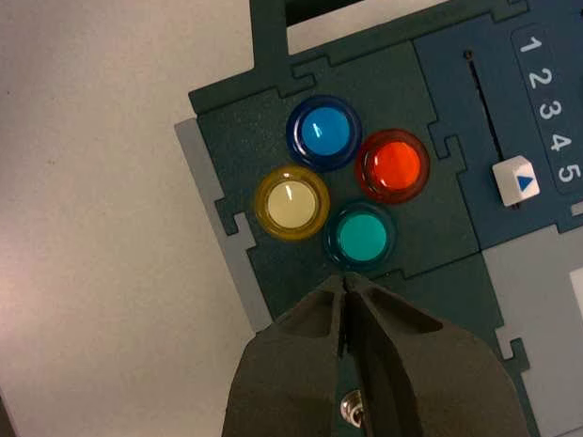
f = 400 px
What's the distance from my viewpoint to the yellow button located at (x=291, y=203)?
roughly 6.7 inches
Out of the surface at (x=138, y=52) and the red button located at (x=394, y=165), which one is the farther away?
the surface at (x=138, y=52)
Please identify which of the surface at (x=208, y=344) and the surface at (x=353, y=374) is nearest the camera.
the surface at (x=353, y=374)
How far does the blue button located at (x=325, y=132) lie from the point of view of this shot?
roughly 6.5 inches
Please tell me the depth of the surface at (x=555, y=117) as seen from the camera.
roughly 6.7 inches
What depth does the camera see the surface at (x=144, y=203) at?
roughly 10.6 inches
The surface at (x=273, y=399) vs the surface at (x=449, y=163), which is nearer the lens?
the surface at (x=273, y=399)
